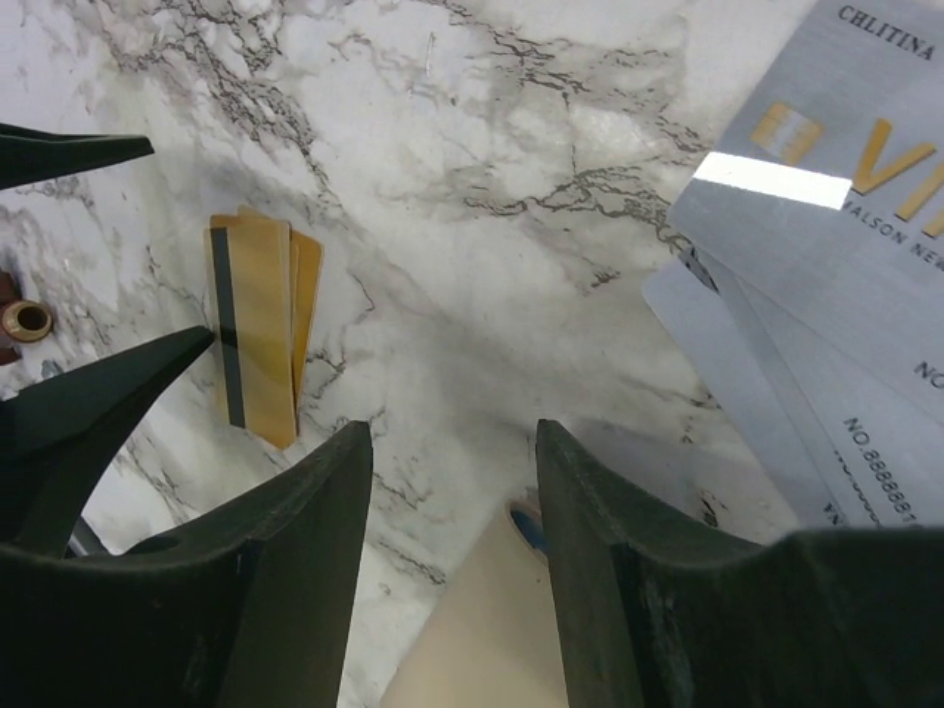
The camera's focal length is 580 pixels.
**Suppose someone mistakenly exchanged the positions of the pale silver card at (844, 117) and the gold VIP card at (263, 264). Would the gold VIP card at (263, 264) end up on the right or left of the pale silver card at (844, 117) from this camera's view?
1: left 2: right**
2

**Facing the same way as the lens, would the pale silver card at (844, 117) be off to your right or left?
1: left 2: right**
2

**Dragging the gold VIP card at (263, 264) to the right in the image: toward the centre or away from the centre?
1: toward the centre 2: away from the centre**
1

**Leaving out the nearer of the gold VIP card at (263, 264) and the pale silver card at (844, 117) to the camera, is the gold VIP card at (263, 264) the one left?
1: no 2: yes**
2

